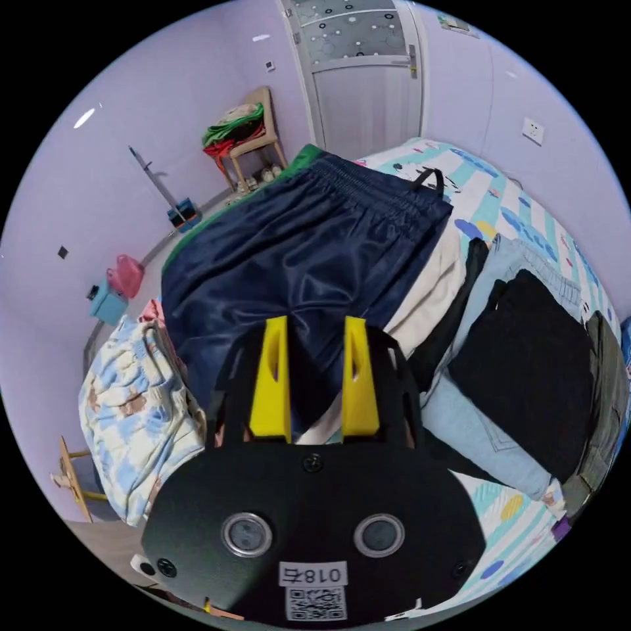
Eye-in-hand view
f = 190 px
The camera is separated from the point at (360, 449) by 0.048 meters.
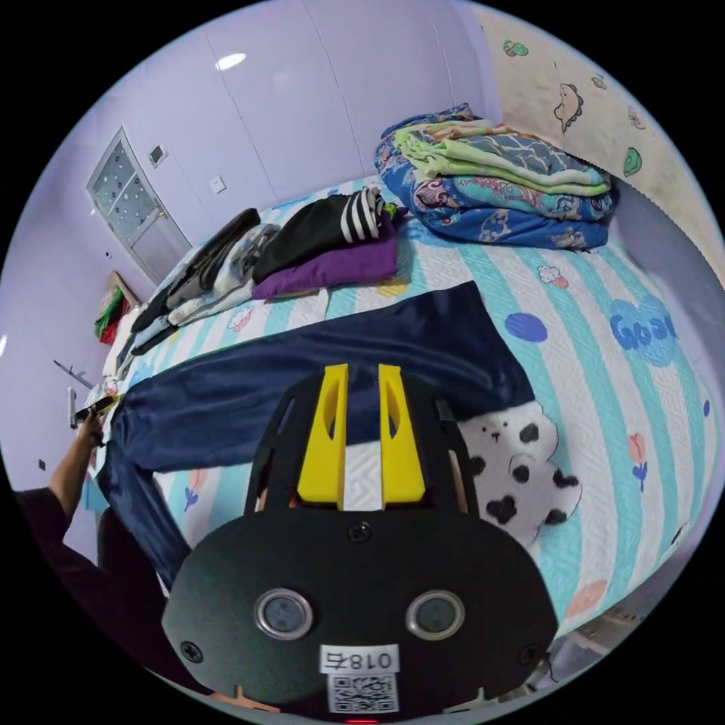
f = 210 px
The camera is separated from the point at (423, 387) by 0.098 meters.
